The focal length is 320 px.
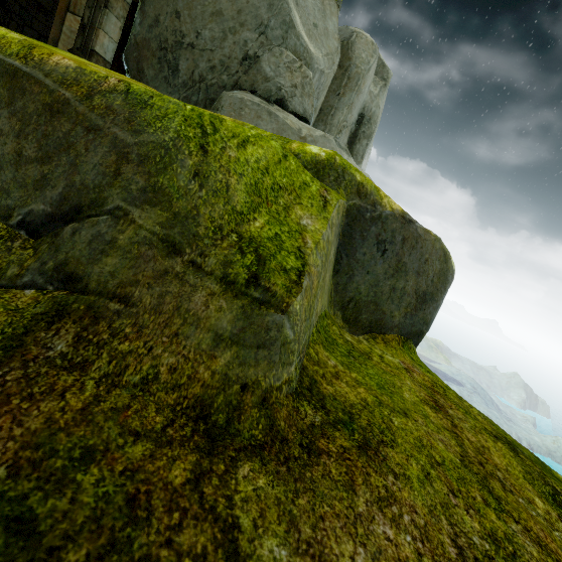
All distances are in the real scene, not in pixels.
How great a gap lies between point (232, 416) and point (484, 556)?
0.93 m

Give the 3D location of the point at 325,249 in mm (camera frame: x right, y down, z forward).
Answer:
(219, -154, 1580)

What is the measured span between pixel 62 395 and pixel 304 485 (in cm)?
70

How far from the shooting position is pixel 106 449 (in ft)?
2.45

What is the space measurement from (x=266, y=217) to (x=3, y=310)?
99cm

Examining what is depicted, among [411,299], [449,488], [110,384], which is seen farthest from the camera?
[411,299]

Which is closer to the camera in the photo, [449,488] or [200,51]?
[449,488]

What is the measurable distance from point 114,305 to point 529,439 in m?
71.6

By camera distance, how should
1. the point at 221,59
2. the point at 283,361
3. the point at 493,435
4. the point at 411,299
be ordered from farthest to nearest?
the point at 221,59 → the point at 411,299 → the point at 493,435 → the point at 283,361

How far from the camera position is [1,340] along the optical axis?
85cm

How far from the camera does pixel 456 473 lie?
54.1 inches

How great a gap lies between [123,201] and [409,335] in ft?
8.97

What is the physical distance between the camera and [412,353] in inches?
119

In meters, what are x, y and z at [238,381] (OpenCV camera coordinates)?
(-0.14, 0.33, 1.04)

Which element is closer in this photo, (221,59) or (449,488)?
(449,488)

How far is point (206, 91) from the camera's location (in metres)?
7.54

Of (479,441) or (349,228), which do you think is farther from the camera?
(349,228)

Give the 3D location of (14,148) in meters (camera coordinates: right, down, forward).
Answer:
(-1.11, -0.55, 1.33)

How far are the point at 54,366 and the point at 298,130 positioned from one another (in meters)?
7.19

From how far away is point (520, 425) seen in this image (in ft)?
194

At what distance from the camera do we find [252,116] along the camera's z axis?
6.82 m

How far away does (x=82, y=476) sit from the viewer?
2.20 feet

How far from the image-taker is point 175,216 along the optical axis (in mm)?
1207
